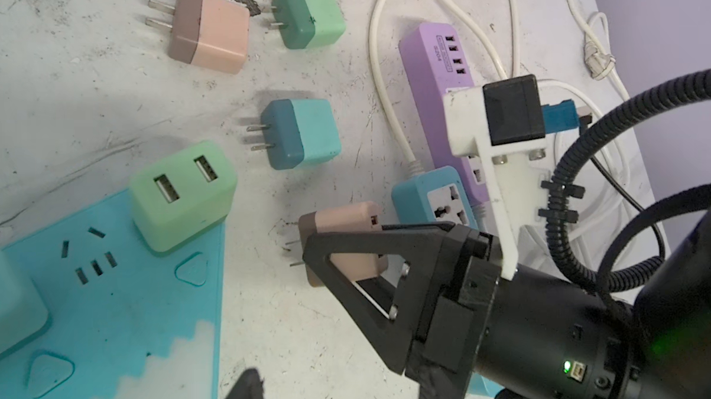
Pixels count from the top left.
Which side of the image centre has room free of the green plug near (182,190), left or right?
Right
After mirroring the image horizontally, which of the two has the larger x coordinate, the purple power strip near (438,72) or the green plug near (182,190)?
The green plug
If the green plug near (182,190) were moved to exactly where the purple power strip near (438,72) is, would it look smaller in the photo?
Yes
If the rule is 'grab the purple power strip near (438,72) unless it is farther from the camera than the green plug near (182,190)', should the purple power strip near (438,72) be grabbed?
No
